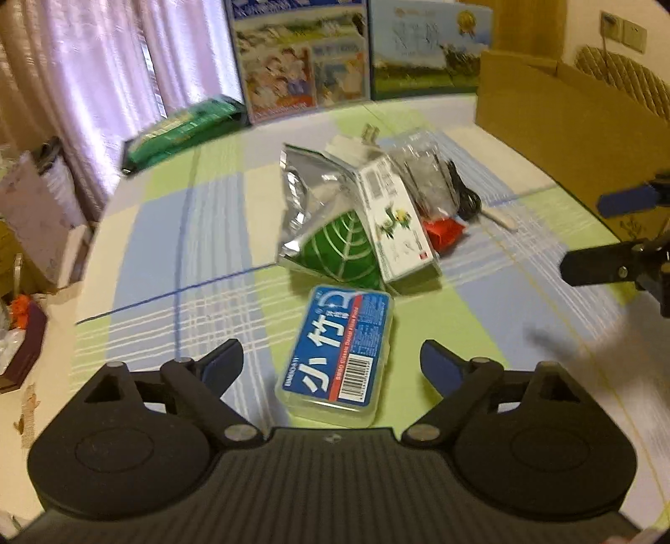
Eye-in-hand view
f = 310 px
pixel (x=391, y=104) or the checked tablecloth seen at (x=167, y=260) farther away ... pixel (x=391, y=104)
nearest pick (the blue-labelled plastic box seen at (x=337, y=354), the foil bag seen at (x=322, y=221)) ... blue-labelled plastic box
pixel (x=73, y=188) vs pixel (x=105, y=240) farther ... pixel (x=73, y=188)
dist the blue-labelled plastic box seen at (x=337, y=354) to the checked tablecloth seen at (x=167, y=260) (millimeters) ... 206
range to pixel (x=287, y=391) (millimeters) ... 156
depth gap pixel (x=174, y=175) vs pixel (x=297, y=411) (millimeters) ... 218
point-to-point distance the foil bag seen at (x=322, y=221)–pixel (x=391, y=104) (millimeters) ... 387
